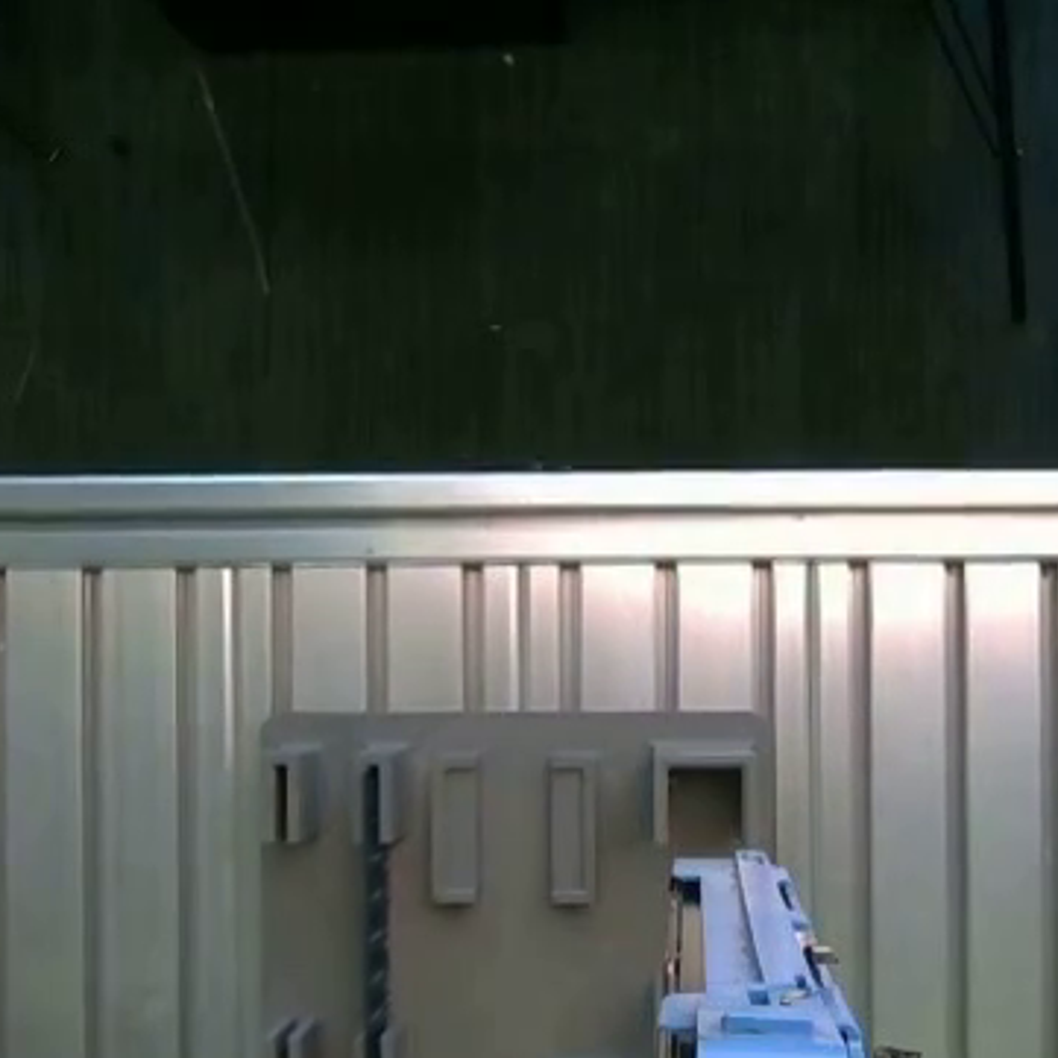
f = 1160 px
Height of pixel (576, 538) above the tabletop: 0.0 centimeters
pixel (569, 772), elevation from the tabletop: 1.5 centimeters
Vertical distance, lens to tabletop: 47.7 centimeters
